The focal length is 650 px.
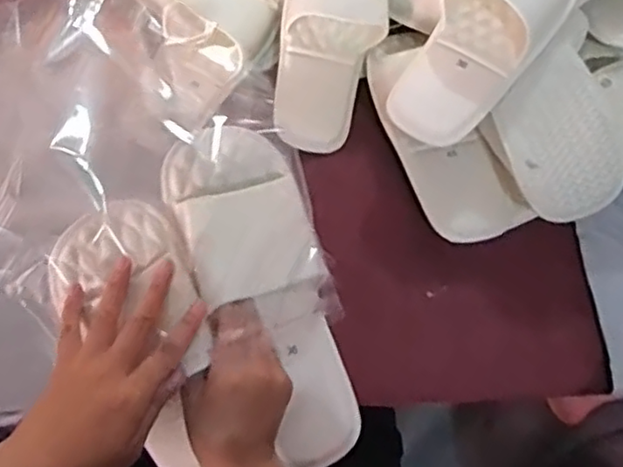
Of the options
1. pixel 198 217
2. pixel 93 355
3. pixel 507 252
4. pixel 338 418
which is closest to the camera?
pixel 93 355

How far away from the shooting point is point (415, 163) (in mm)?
613

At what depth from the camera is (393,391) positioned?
580 mm

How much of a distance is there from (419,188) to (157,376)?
0.989 ft

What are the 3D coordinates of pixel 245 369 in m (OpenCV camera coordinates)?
(-0.044, 0.089, 0.437)

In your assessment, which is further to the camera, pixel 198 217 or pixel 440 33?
pixel 440 33

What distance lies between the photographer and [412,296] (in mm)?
596

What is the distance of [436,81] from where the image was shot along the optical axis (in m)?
0.578

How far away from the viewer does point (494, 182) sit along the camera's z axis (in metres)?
0.604

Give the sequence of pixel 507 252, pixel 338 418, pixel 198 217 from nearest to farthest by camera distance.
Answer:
pixel 198 217, pixel 338 418, pixel 507 252

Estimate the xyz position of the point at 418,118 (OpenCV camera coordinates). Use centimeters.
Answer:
(9.3, -10.1, 57.8)

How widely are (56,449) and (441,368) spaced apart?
32.7 cm

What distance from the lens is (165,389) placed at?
43.2 cm

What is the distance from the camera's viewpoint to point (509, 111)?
0.584m

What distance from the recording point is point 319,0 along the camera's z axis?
620 mm

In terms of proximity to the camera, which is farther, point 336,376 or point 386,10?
point 386,10

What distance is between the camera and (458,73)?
0.577m

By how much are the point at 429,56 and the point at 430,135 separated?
7.3 cm

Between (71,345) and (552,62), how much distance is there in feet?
1.526

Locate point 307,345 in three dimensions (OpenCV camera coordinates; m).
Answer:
(-0.004, 0.090, 0.533)

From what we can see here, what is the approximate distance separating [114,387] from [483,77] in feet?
1.296

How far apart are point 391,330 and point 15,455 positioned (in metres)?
0.321

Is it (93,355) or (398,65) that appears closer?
(93,355)
